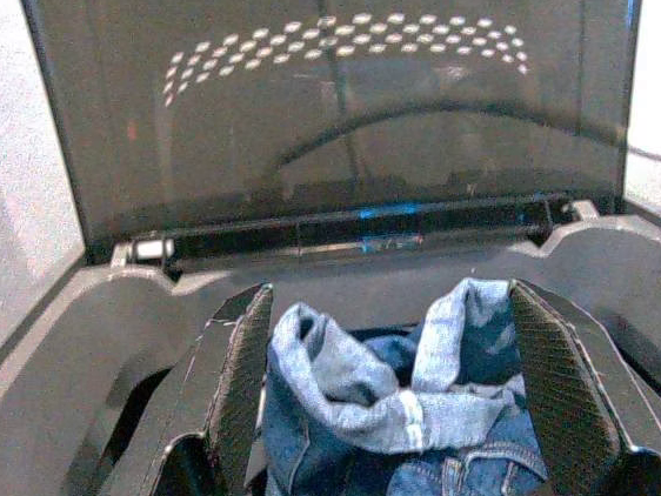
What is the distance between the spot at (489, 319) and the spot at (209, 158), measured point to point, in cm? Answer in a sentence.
It's about 25.1 cm.
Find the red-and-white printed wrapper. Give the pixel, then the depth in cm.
There isn't a red-and-white printed wrapper in this view.
